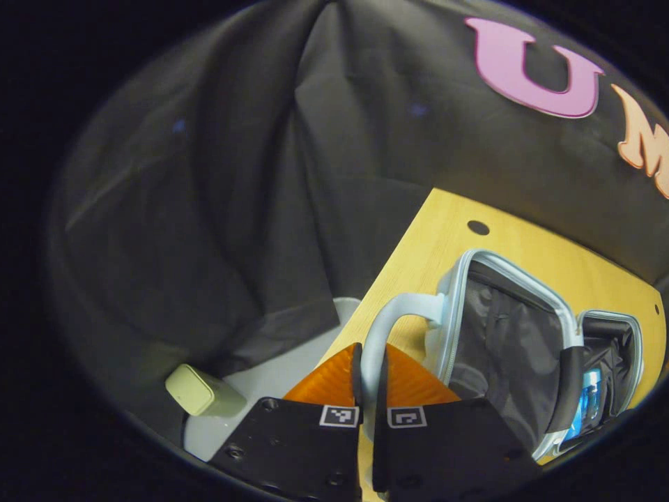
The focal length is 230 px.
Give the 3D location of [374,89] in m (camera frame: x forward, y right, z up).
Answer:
(0.409, 0.073, 0.455)

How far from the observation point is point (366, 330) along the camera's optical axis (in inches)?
11.05

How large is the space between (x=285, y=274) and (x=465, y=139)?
72.0 cm

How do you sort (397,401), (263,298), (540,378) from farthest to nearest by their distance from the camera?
(263,298)
(540,378)
(397,401)

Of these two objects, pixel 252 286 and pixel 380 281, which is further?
pixel 252 286

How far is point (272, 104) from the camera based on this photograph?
17.24 inches

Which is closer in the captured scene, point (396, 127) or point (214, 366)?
point (396, 127)

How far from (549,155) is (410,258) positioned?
1.456 ft

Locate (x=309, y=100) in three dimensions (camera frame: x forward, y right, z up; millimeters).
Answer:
(487, -93, 470)

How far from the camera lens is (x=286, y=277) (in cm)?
78.2

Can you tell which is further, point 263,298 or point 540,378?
point 263,298

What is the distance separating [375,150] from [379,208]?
0.698 ft

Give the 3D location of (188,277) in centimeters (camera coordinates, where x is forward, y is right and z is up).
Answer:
(50.5, -39.9, -7.7)

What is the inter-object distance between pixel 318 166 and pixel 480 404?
69.3 centimetres

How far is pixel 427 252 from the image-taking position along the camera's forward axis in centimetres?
39.0

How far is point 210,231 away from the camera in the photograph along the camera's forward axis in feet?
1.687

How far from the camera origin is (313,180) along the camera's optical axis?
66.0cm

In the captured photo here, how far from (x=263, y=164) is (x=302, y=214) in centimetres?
22.7

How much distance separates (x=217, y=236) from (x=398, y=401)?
59.0cm

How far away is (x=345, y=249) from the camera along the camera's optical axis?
86.7cm

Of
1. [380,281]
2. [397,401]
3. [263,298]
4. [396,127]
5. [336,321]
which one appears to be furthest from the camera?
[336,321]

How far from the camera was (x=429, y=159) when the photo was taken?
1.608 ft

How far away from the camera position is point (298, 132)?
21.48 inches
